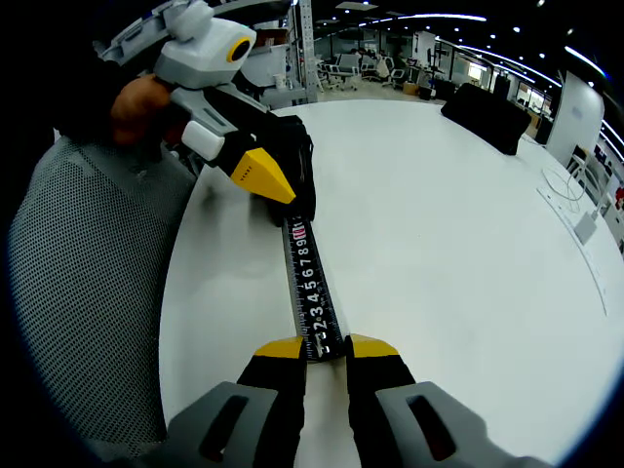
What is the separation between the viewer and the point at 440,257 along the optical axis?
157 millimetres

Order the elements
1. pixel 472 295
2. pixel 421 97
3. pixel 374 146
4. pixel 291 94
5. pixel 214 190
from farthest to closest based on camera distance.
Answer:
1. pixel 421 97
2. pixel 291 94
3. pixel 374 146
4. pixel 214 190
5. pixel 472 295

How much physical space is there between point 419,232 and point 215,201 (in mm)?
228

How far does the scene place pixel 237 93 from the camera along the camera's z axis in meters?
0.169

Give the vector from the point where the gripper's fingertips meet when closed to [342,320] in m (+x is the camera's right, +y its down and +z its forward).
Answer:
(0.012, -0.007, 0.008)

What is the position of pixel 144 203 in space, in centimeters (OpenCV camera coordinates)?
(-20.8, -4.3, 17.9)

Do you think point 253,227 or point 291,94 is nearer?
point 253,227

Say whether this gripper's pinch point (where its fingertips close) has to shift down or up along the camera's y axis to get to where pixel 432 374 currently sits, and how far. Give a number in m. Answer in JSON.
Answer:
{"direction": "down", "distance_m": 0.029}

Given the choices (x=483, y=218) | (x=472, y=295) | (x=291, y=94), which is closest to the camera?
(x=472, y=295)

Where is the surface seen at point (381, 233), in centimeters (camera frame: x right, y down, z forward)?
(5.5, -0.5, 17.8)

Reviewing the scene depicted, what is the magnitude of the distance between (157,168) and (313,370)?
297mm

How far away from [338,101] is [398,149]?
0.302 metres

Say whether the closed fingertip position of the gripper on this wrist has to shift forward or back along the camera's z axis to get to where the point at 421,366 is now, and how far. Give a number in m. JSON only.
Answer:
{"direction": "back", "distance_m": 0.019}

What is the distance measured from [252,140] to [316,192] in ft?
0.317

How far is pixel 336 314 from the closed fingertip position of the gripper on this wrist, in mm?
17

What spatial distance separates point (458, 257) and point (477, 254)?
0.080ft

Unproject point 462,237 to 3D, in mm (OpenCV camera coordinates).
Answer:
(140, -2, 168)

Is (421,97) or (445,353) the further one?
(421,97)

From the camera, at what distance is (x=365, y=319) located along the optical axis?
13.3cm

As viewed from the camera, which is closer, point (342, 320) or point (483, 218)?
point (342, 320)

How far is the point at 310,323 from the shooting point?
122 mm

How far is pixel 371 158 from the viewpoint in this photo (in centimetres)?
25.9

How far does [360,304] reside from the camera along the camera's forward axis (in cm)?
14.0

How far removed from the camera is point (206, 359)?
117mm

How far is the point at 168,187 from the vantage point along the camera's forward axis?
0.220 m

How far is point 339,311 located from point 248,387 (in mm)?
91

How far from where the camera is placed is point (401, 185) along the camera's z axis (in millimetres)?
219
